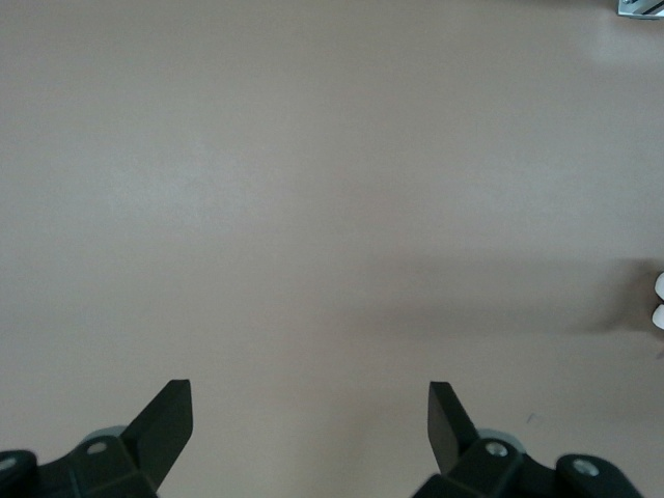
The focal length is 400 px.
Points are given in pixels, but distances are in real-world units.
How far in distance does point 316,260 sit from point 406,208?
0.16 m

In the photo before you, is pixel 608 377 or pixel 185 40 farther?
pixel 608 377

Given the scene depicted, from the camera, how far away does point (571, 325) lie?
65.0 centimetres

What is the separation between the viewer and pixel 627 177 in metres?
0.63

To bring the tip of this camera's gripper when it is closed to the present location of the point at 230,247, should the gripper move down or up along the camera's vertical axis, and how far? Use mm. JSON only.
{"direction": "up", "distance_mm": 71}

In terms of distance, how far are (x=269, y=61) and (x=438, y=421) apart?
0.58 m

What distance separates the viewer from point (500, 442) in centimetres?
11.0

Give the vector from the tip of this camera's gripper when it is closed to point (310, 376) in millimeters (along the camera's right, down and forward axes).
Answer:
(-28, 131, 468)

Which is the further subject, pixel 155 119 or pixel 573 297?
pixel 573 297

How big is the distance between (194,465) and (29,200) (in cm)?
47.4

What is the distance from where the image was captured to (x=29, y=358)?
1.982ft

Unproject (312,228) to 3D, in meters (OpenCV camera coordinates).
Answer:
(-0.034, -0.038, 0.612)

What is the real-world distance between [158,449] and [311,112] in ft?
1.79

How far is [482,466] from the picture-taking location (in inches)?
3.90

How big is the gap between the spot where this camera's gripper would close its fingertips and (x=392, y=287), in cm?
47.4

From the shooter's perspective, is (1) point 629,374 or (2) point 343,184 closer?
(2) point 343,184

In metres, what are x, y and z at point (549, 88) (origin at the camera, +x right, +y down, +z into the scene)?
(0.330, -0.254, 0.614)

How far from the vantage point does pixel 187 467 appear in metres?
0.63

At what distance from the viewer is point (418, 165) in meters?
0.61

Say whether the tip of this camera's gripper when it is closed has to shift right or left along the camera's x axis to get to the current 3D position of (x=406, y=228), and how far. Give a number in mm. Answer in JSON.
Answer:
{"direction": "right", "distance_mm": 120}

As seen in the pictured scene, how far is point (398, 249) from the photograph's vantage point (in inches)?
24.53

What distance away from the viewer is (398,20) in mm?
592

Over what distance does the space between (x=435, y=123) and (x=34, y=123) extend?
58.6 centimetres

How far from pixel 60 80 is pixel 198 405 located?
1.709ft

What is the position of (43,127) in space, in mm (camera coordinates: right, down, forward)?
(-422, -183, 576)
